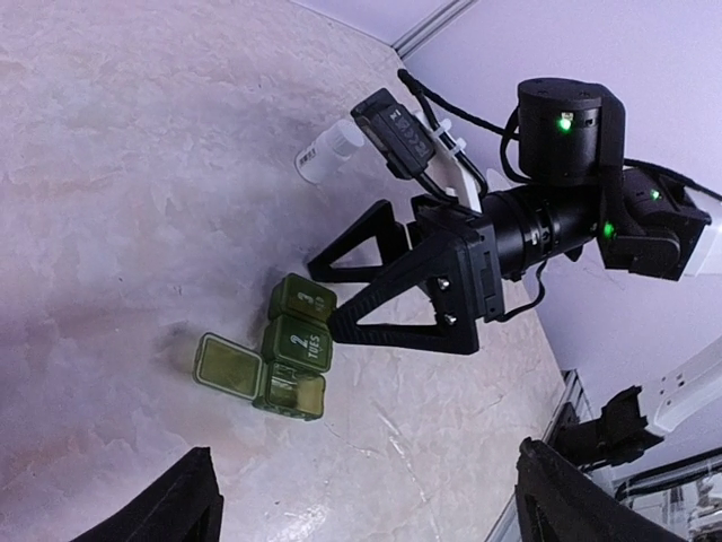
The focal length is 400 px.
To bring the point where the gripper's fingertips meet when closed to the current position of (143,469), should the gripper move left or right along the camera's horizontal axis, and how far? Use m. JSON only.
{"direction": "left", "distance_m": 0.110}

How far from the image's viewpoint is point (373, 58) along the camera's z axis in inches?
23.57

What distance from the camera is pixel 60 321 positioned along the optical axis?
0.160 metres

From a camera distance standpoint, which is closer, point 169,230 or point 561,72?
point 169,230

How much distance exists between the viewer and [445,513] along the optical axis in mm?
288

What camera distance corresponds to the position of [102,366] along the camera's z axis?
0.169 m

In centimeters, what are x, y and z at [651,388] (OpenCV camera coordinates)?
(37.3, 15.1, 40.5)

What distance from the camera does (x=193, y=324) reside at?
21.6 cm

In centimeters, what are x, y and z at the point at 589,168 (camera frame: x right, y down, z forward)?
(14.7, -6.7, 22.4)

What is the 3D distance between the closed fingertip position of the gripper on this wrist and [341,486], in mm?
170

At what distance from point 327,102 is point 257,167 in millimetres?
171

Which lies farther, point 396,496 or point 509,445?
point 509,445

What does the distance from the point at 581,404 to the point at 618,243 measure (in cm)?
53.6

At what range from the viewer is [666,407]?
370 mm

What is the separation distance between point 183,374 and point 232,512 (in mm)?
81

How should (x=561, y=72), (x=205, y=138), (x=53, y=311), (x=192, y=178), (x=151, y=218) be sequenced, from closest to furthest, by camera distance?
(x=53, y=311) < (x=151, y=218) < (x=192, y=178) < (x=205, y=138) < (x=561, y=72)

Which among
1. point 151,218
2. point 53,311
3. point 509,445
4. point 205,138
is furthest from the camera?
point 509,445

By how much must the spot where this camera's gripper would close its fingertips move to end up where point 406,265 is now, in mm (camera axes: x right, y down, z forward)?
(21, -54, 101)

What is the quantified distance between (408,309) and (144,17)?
1.230 ft

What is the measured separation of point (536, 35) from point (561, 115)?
0.557m

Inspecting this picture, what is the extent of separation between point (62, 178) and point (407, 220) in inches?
13.45

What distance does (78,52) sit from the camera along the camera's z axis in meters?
0.216

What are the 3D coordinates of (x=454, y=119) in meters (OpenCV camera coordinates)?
(0.180, -0.298, 0.729)

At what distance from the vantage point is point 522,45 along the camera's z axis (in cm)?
61.9

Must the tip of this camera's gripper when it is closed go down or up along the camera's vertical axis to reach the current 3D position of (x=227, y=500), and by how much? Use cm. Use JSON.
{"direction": "down", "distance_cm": 7.3}

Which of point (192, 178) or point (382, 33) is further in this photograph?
point (382, 33)

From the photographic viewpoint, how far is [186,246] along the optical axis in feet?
0.766
